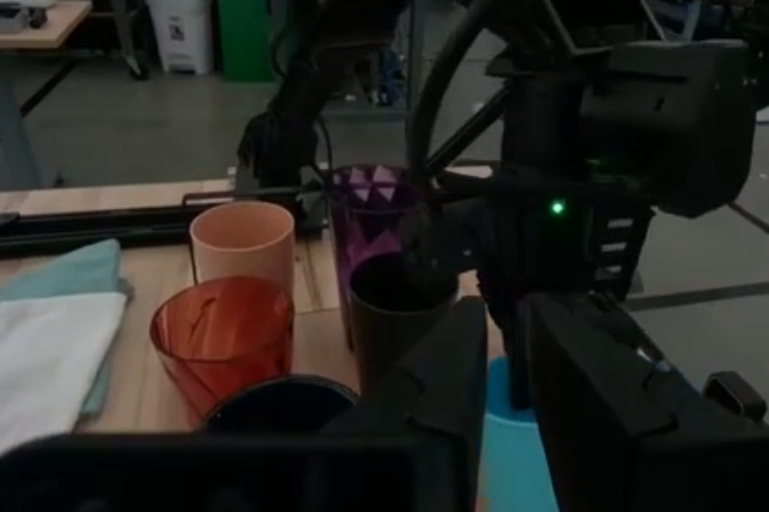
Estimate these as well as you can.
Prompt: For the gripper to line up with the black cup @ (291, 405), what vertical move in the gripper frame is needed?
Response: 6.9 in down

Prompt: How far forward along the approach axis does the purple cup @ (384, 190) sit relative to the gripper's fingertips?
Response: 14.9 in

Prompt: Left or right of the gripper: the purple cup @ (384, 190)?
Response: left

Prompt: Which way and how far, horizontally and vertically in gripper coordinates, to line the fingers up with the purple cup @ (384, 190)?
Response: 3.2 in left, then 3.3 in down

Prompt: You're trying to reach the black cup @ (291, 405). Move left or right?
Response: left

